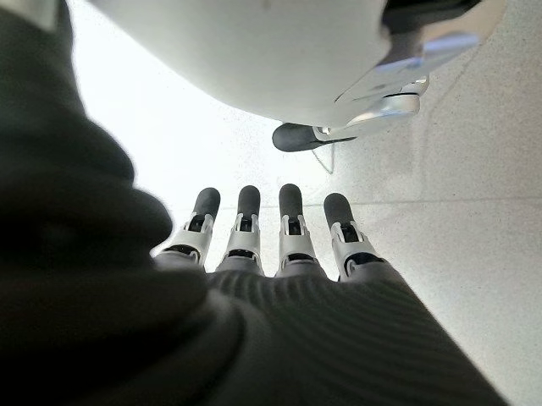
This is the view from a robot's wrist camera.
range to the spot at pixel (533, 74) = 490 millimetres.
depth of the pale floor @ (456, 237) = 547 millimetres.
the spot at pixel (200, 151) camera distance = 620 millimetres.
farther from lens, the spot at pixel (157, 177) or the spot at pixel (435, 101) = The spot at pixel (157, 177).
the spot at pixel (111, 38) observed depth = 633 millimetres.
depth of the spot at pixel (490, 296) = 550 millimetres.
